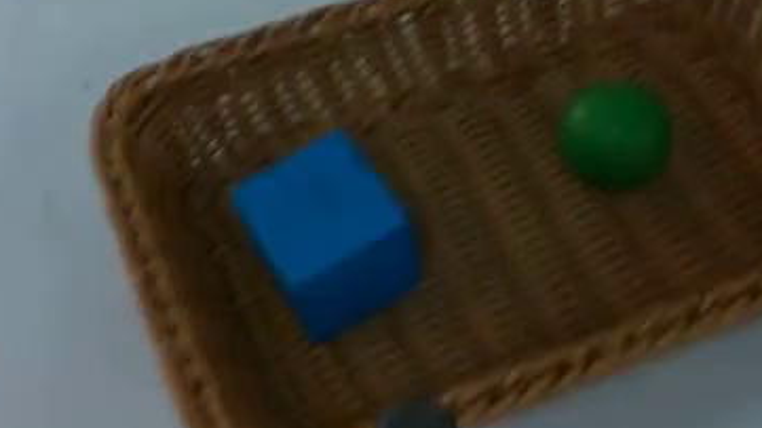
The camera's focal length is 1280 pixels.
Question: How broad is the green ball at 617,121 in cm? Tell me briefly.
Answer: Something like 4.3 centimetres.

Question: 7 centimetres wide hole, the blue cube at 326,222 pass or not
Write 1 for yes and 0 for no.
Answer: 1

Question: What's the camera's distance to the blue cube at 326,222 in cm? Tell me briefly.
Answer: It's about 46.4 centimetres away.

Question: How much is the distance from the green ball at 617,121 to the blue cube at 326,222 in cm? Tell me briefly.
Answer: approx 12.2 centimetres

